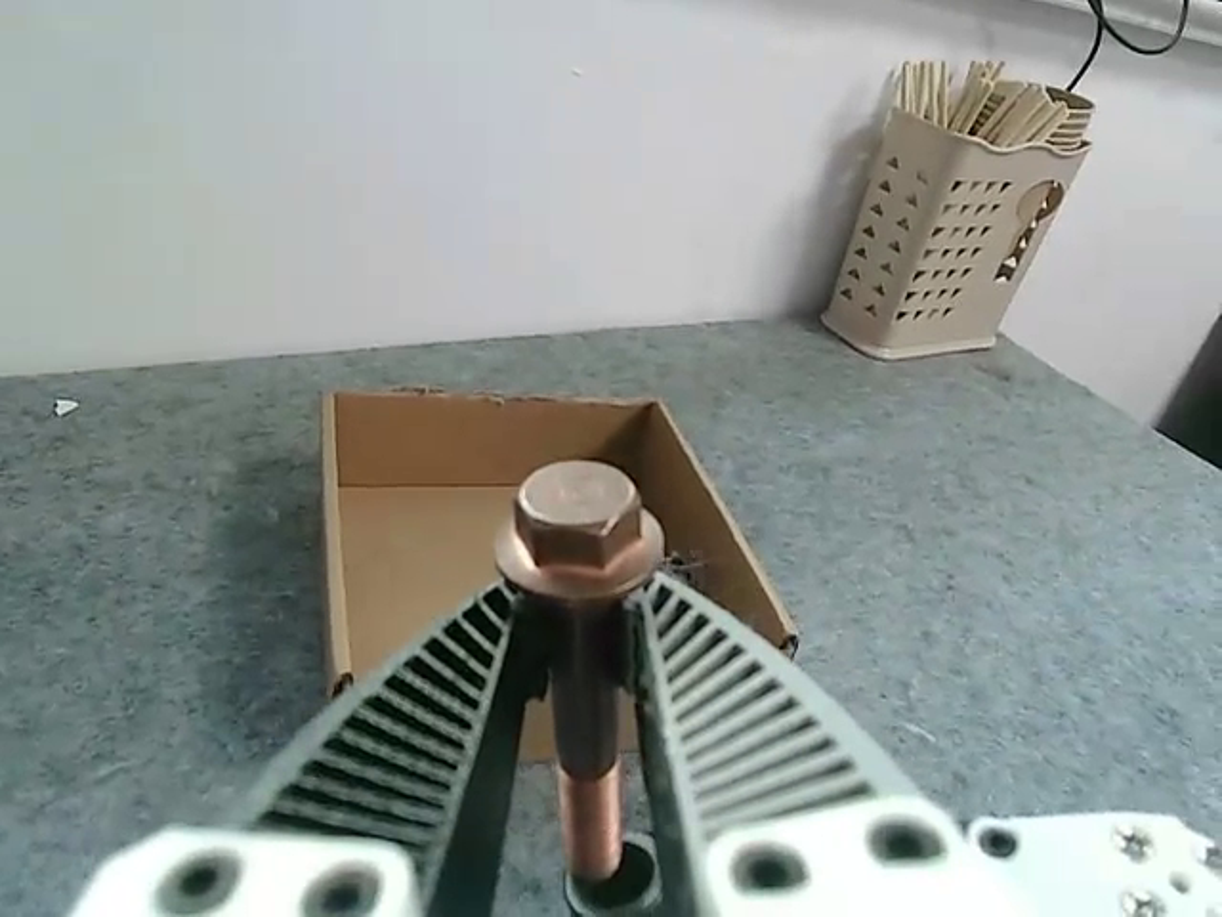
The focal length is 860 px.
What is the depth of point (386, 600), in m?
0.33
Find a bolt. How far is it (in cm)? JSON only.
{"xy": [579, 528], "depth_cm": 10.8}
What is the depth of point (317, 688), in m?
0.30
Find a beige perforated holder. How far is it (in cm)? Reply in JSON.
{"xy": [955, 239], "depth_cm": 58.7}
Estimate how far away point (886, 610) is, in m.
0.39
